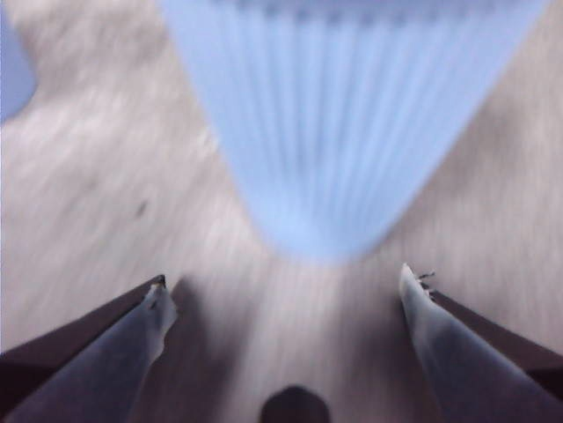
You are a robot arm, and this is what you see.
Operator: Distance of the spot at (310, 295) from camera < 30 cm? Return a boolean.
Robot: True
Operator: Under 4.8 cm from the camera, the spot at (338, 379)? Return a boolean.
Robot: False
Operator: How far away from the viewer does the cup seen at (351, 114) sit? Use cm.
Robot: The cup seen at (351, 114) sits about 6.7 cm away.
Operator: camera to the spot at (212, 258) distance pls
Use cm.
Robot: The depth is 14.2 cm.
